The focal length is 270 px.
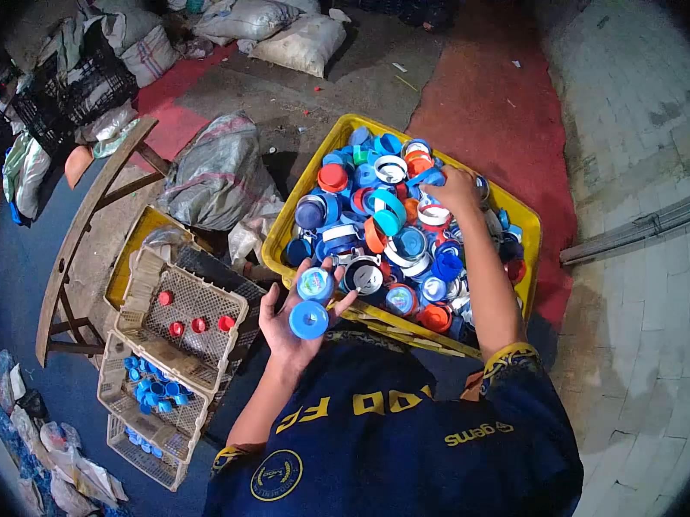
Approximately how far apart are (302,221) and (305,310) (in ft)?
0.641

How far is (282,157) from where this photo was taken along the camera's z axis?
2093 millimetres

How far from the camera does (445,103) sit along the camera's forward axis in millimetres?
1949

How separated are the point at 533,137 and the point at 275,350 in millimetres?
2804

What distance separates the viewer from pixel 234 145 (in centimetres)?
114.0

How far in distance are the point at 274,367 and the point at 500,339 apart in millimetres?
357

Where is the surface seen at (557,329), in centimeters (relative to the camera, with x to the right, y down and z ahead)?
(162.2, 53.7, 147.6)

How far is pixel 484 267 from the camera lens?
0.387m

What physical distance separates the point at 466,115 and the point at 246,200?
6.475 ft

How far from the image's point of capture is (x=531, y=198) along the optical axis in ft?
5.781

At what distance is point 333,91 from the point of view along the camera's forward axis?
1803 millimetres

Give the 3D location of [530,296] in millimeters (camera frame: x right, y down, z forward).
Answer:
(467, 96, 542)

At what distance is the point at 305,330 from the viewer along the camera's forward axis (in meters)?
0.380

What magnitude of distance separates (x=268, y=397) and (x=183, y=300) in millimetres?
757

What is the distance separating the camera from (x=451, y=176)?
45.9 cm

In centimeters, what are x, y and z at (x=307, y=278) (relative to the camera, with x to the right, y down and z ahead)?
(-5.9, 3.2, 41.7)

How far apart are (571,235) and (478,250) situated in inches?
77.73

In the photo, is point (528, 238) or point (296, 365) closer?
point (296, 365)

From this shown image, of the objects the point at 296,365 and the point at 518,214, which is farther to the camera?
the point at 518,214

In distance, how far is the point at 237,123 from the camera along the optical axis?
118.0cm
